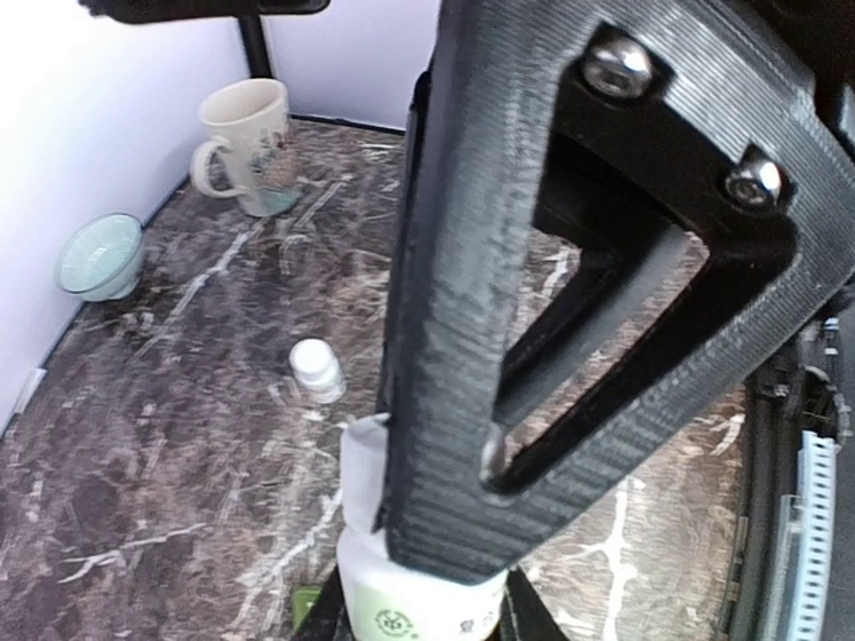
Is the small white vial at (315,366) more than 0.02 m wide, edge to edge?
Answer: Yep.
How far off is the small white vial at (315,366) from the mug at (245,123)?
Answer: The small white vial at (315,366) lies at a distance from the mug at (245,123) of about 0.245 m.
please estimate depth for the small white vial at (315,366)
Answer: The camera is separated from the small white vial at (315,366) by 0.335 m.
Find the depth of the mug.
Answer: The distance between the lens and the mug is 0.389 m.
